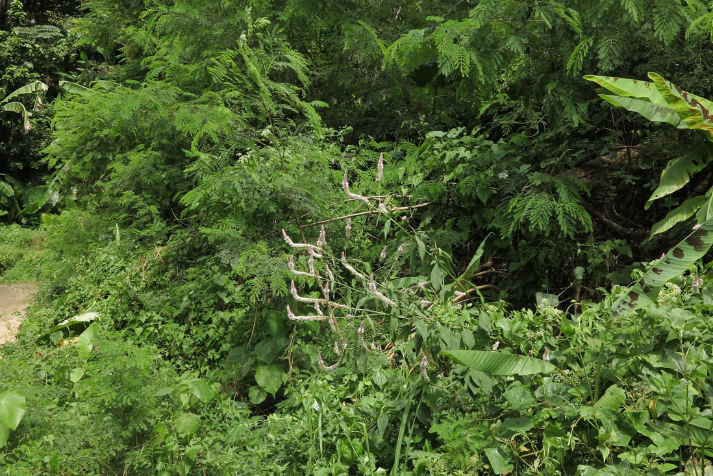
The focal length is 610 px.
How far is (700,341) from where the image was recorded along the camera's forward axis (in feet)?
6.47

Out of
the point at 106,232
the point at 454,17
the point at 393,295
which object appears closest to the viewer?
the point at 393,295

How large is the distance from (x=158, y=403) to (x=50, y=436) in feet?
1.61

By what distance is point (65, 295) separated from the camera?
19.5 feet

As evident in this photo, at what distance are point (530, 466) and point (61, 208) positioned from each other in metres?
14.4

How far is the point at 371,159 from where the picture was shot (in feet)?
14.6

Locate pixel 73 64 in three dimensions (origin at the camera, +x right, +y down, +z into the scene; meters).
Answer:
(-7.75, -4.76, 17.00)

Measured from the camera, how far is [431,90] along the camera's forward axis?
15.3 feet

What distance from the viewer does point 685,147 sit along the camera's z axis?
3.35 metres

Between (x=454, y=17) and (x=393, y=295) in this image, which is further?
(x=454, y=17)

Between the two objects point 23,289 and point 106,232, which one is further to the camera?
point 23,289

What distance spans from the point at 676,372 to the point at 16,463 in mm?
2741

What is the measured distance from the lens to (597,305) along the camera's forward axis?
7.64 ft

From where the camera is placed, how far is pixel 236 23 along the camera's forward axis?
5.04m

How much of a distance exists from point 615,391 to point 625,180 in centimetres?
205

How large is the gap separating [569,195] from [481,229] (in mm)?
726

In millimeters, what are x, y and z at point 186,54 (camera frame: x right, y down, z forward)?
(-1534, -1655, 5540)

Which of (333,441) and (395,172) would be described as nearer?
(333,441)

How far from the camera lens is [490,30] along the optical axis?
11.8ft

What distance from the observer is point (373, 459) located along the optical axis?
2.37 m

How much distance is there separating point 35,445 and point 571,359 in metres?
2.45

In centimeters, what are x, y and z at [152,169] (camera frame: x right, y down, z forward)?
(-184, -63, 560)

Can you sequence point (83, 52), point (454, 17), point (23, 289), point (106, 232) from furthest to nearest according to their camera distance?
point (83, 52)
point (23, 289)
point (106, 232)
point (454, 17)
